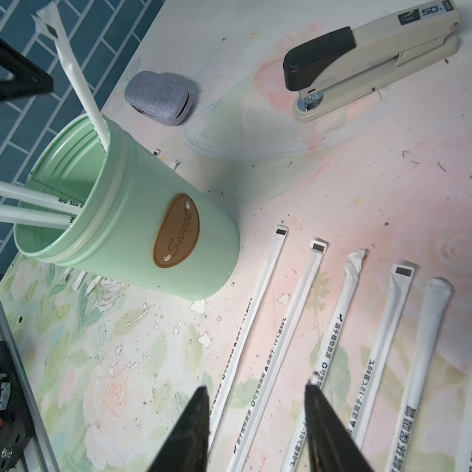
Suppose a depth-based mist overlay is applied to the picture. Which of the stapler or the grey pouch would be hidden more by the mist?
the grey pouch
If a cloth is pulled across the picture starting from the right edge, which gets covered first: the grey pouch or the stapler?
the stapler
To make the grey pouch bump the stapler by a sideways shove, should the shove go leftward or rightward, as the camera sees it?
rightward
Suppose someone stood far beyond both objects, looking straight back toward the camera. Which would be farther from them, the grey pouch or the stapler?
the stapler
